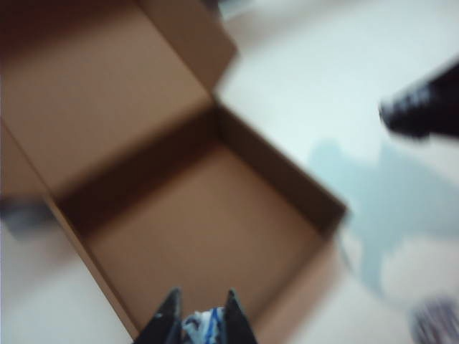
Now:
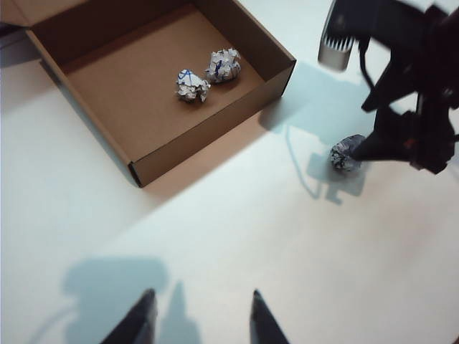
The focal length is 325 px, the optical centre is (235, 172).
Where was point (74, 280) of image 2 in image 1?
out of view
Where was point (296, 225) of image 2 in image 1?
out of view
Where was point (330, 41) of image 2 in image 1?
moved
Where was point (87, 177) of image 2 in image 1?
out of view
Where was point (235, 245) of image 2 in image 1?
out of view
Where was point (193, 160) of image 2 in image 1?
hidden
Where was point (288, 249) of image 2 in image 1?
out of view
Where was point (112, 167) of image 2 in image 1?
out of view
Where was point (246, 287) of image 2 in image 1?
out of view
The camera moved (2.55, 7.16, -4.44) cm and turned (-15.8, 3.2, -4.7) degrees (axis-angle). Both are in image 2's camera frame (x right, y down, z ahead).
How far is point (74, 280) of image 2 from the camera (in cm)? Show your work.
Match in image 1: out of view, so can't triangulate
Estimated depth: about 30.2 cm
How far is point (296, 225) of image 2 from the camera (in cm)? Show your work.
Match in image 1: out of view, so can't triangulate
Estimated depth: about 34.3 cm
